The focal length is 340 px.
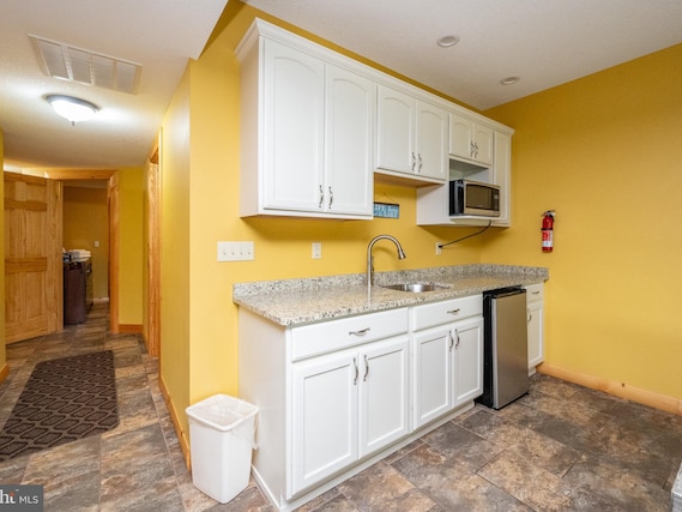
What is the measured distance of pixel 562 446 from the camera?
6.64ft

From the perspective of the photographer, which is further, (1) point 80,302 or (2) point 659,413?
(1) point 80,302

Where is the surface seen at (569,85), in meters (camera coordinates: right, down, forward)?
(1.96, -1.45, 2.92)

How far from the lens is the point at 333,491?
1685mm

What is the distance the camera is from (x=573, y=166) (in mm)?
2928

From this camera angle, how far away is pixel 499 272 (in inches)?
136

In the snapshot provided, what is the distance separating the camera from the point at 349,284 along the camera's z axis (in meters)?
2.48

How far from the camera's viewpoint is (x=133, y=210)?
4718mm

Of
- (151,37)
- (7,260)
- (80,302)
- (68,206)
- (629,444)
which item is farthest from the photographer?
(68,206)

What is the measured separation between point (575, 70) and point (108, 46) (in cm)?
325

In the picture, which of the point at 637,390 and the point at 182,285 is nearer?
the point at 182,285

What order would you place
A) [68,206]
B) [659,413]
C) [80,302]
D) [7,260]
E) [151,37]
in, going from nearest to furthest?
[151,37] < [659,413] < [7,260] < [80,302] < [68,206]

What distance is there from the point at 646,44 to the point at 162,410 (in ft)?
14.2

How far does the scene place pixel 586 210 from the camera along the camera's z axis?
2867 millimetres

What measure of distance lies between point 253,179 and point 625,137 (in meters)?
2.84

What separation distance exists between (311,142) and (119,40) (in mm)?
1060

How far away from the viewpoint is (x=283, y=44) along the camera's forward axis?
5.87 feet

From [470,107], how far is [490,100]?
0.21 meters

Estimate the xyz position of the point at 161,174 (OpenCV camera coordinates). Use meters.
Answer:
(-1.42, -0.65, 2.74)

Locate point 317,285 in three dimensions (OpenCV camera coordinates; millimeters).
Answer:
(-160, 201, 2318)

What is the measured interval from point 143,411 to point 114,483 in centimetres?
80

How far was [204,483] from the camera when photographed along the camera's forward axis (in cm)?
168
